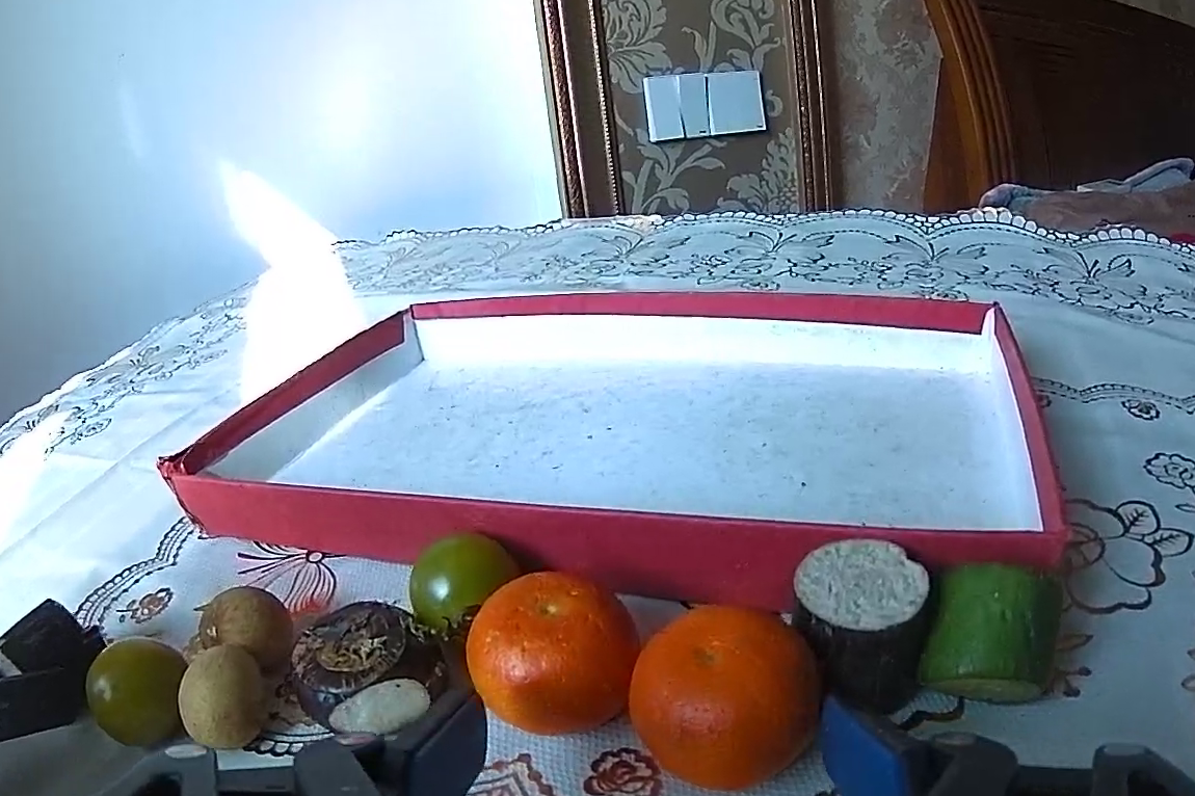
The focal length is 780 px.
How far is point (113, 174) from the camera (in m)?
0.739
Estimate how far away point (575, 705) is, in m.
0.179
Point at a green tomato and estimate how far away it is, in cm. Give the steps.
Pixel: (460, 578)
Endpoints: (416, 618), (494, 540)
Apparent span = sqrt((494 - 416)^2 + (618 - 540)^2) = 110 px
True span: about 3.1 cm
Depth = focal length * true span / apparent span = 780 * 3.1 / 110 = 22.0 cm
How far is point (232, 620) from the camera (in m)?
0.207
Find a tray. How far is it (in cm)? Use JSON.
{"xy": [635, 541], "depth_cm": 21.4}
